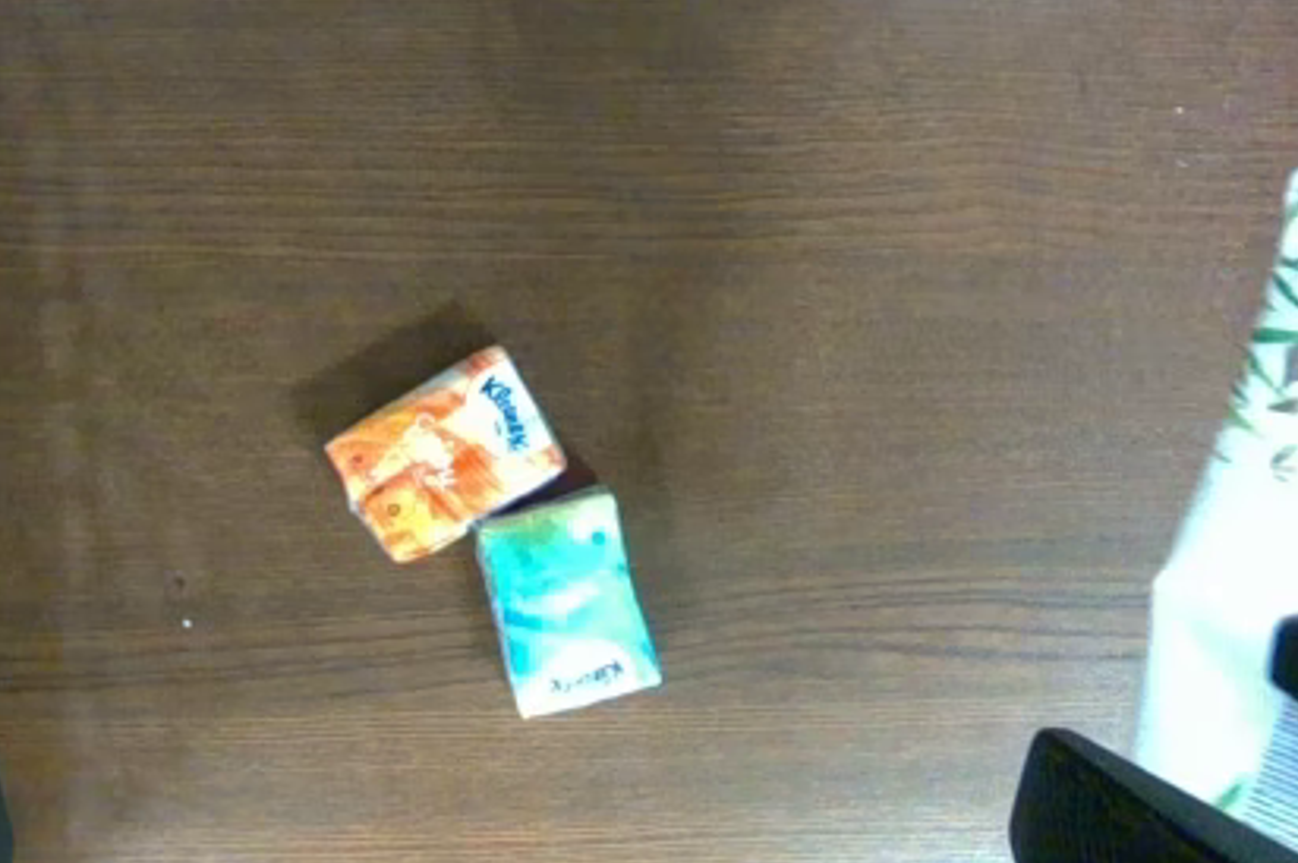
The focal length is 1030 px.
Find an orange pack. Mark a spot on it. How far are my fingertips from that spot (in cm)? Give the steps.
Where the fingertips would meet: at (509, 796), depth: about 9.5 cm
Orange pack: at (448, 451), depth: about 37.3 cm
Ahead = object depth - fingertip depth = 37.3 - 9.5 = 27.8 cm
Right of the fingertips: about -2.5 cm
Down from the fingertips: about -2.7 cm
Straight-line distance = sqrt(ahead^2 + right^2 + down^2) = sqrt(27.8^2 + (-2.5)^2 + (-2.7)^2) = 28.0 cm
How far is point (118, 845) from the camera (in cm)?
39.6
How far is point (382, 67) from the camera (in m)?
0.39
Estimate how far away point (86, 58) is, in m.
0.39
